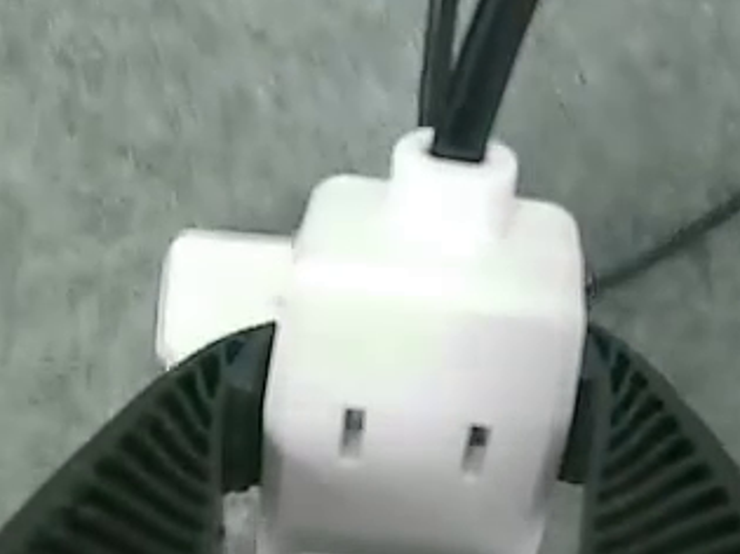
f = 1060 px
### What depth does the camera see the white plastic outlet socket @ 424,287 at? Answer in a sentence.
The camera sees the white plastic outlet socket @ 424,287 at a depth of 11.2 cm.

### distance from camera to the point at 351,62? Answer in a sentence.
Measured from the camera, the point at 351,62 is 22.6 cm away.

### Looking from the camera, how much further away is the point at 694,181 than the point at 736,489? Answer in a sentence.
The extra depth of the point at 694,181 over the point at 736,489 is 14.1 cm.

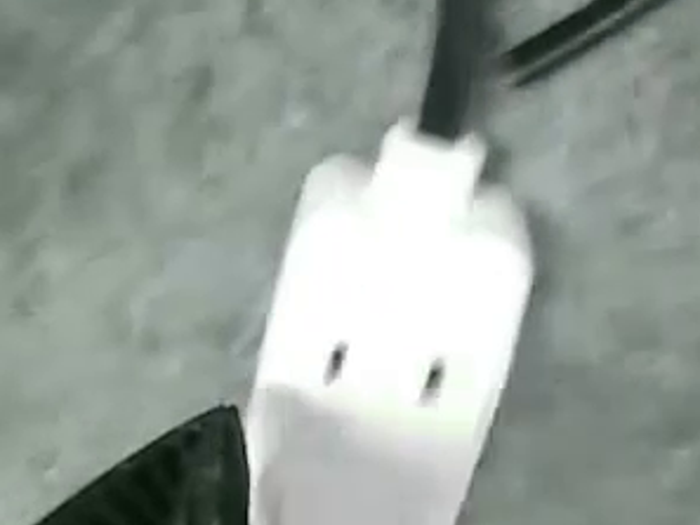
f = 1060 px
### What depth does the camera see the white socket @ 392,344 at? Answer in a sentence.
The camera sees the white socket @ 392,344 at a depth of 13.0 cm.

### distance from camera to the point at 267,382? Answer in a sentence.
Measured from the camera, the point at 267,382 is 13.6 cm away.

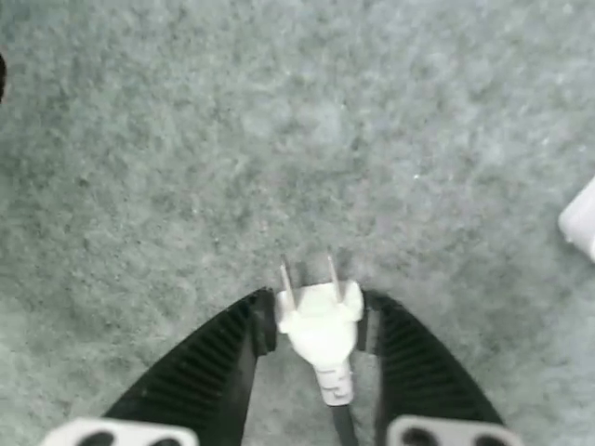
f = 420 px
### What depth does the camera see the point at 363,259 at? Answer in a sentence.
The camera sees the point at 363,259 at a depth of 11.9 cm.

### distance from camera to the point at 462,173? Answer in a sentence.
Measured from the camera, the point at 462,173 is 10.4 cm away.

